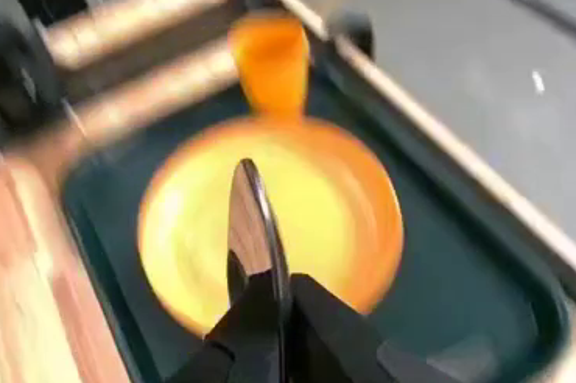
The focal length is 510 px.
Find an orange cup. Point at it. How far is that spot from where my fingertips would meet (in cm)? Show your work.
Where the fingertips would meet: pixel (286, 295), depth ≈ 10.9 cm
Orange cup: pixel (271, 56), depth ≈ 54.1 cm
Forward = object depth - fingertip depth = 54.1 - 10.9 = 43.2 cm
Right of the fingertips ≈ 2.6 cm
Down from the fingertips ≈ -18.2 cm
Total distance = sqrt(forward^2 + right^2 + down^2) = sqrt(43.2^2 + 2.6^2 + (-18.2)^2) = 46.9 cm
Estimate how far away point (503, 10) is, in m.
1.878
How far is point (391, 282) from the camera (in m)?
0.449
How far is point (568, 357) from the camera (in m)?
0.409
